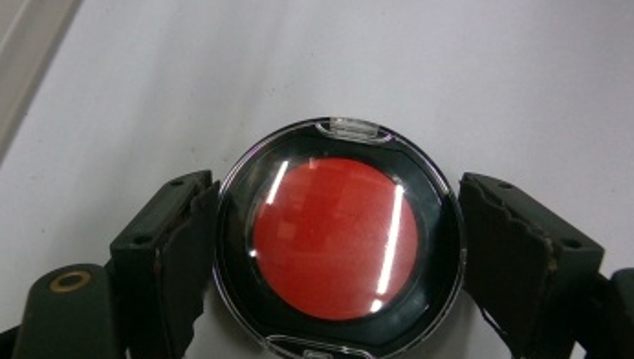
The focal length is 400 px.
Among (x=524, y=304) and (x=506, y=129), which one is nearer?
(x=524, y=304)

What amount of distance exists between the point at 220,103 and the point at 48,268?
0.063 m

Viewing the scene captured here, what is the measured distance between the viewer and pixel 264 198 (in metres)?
0.088

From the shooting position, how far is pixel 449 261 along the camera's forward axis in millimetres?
85

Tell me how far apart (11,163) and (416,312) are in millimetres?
114

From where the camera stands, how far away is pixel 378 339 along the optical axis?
0.080 m

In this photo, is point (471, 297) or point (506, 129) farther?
point (506, 129)

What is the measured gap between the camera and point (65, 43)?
0.121 meters

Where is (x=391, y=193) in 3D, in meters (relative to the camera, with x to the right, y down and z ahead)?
(0.016, 0.003, 0.090)

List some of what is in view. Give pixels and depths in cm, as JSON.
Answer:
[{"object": "red compact", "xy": [341, 242], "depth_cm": 8.5}]

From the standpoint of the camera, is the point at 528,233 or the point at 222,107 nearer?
the point at 528,233

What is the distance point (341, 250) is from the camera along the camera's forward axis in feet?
0.279

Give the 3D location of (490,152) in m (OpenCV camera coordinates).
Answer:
(0.048, -0.007, 0.113)

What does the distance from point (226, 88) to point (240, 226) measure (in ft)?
0.164

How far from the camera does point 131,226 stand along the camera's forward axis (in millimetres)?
68

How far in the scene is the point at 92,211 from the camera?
0.339ft

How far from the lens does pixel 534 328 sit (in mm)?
67

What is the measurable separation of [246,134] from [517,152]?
7.6 cm
